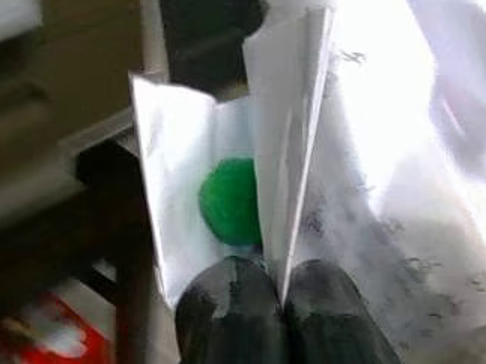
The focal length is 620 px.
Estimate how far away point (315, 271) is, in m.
0.098
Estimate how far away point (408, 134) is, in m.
0.112
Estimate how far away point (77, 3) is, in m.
0.432
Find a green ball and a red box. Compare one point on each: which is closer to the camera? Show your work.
Green ball: at (229, 191), depth ≈ 11.5 cm
Red box: at (54, 358), depth ≈ 86.1 cm
Comparison: 11.5 < 86.1
Answer: green ball
